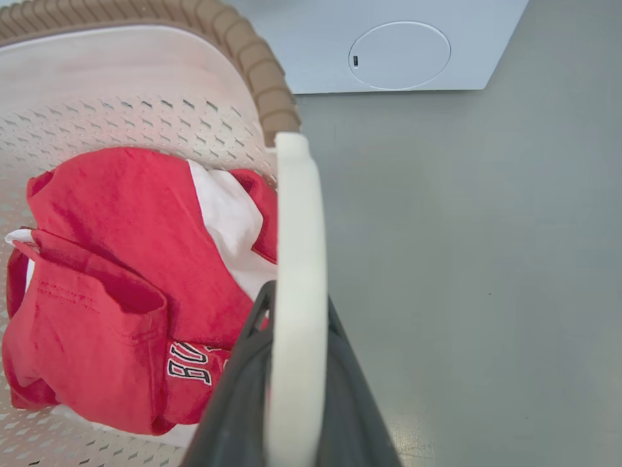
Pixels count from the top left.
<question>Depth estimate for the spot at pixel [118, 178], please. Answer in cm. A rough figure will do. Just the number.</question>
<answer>18</answer>
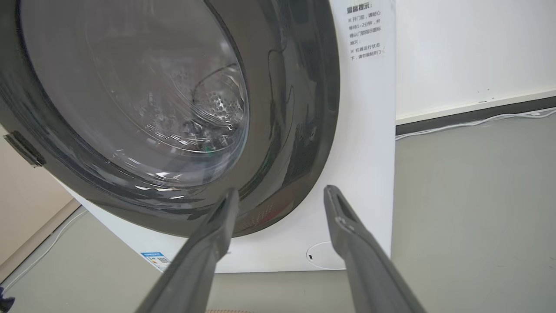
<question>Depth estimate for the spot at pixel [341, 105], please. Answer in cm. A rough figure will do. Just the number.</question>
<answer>21</answer>
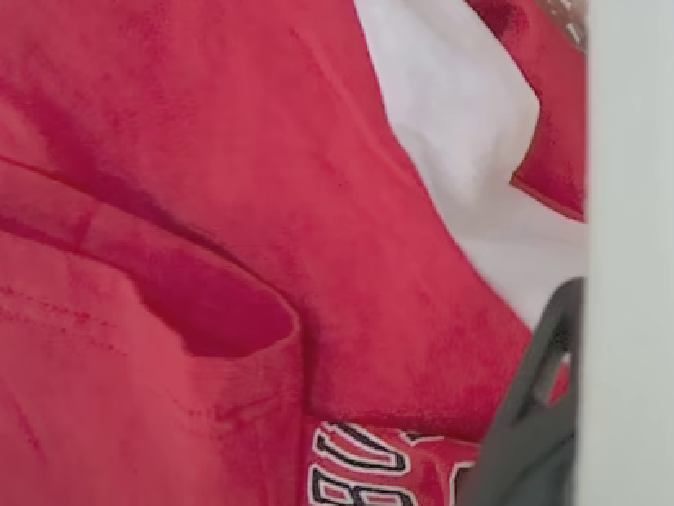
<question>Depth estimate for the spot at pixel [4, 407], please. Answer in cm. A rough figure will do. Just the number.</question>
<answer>18</answer>
